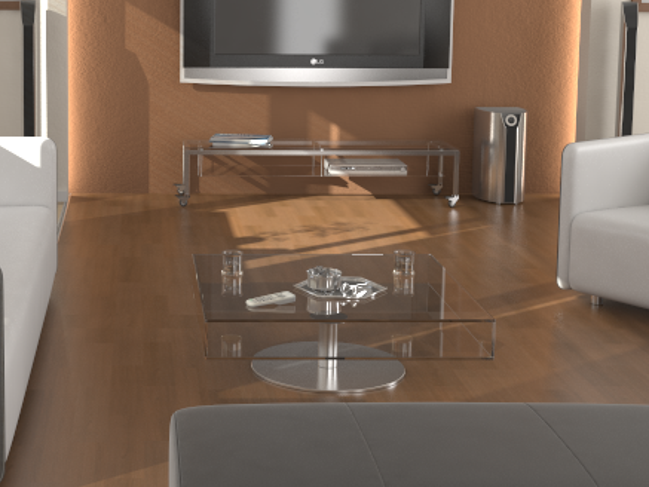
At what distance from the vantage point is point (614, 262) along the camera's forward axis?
5.41 meters

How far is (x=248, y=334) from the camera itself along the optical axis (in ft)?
14.3

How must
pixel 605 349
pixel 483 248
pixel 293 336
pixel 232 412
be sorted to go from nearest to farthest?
1. pixel 232 412
2. pixel 293 336
3. pixel 605 349
4. pixel 483 248

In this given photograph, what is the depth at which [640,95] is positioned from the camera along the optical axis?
7.86 metres

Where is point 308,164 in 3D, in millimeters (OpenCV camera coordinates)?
(-99, -476, 7930)

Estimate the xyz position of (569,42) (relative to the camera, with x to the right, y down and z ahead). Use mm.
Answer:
(1444, -1200, 7993)

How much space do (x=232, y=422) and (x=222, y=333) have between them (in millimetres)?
1297

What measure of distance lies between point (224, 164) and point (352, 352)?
3785 millimetres

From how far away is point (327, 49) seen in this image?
7.71 metres

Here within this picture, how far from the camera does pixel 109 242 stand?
647 centimetres

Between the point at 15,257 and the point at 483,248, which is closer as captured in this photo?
the point at 15,257

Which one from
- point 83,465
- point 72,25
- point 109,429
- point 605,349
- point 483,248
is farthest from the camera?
point 72,25

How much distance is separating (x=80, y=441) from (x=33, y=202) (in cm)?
177

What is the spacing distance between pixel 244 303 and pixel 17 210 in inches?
56.1

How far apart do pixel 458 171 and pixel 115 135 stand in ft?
6.57

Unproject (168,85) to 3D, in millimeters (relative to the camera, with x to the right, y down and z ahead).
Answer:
(-917, -932, 7710)

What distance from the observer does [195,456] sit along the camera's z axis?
9.47 ft

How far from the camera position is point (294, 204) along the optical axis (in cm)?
762

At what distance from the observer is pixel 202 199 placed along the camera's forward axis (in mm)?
7678

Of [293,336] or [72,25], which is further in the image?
[72,25]

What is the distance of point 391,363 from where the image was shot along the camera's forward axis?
471 cm

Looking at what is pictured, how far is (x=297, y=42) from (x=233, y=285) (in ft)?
11.3

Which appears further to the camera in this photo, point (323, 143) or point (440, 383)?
point (323, 143)
